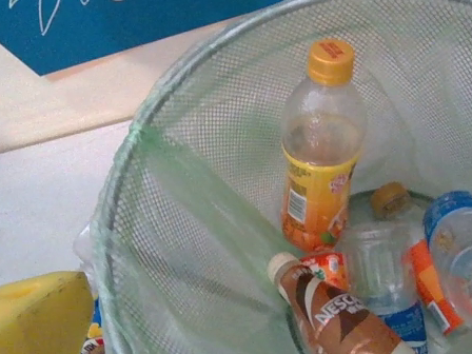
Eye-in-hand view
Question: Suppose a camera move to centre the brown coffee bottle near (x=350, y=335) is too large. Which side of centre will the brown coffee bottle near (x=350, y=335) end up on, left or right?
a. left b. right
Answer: a

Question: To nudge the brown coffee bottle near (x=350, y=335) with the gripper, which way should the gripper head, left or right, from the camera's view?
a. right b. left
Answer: a

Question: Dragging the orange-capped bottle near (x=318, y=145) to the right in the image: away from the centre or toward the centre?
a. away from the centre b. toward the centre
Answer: a

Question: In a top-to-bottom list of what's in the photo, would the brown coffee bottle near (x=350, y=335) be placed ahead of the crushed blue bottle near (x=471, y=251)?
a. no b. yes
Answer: a

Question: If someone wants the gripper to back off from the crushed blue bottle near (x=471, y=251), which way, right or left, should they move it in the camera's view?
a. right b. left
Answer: b

